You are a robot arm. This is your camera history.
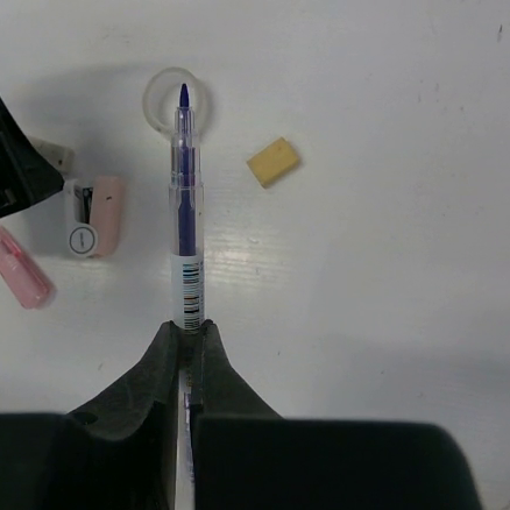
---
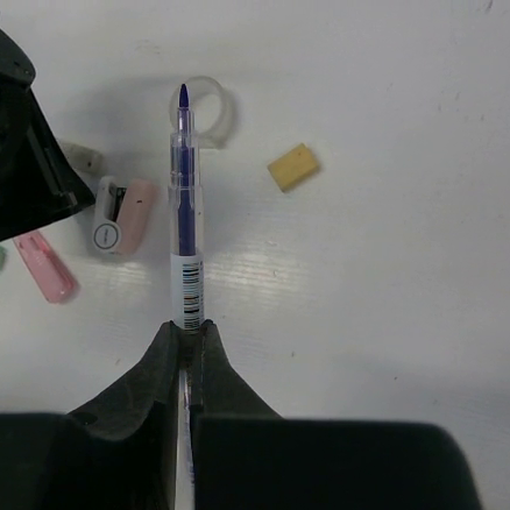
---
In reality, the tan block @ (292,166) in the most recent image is 0.025 meters wide.
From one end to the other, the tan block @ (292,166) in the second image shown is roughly 0.035 meters.
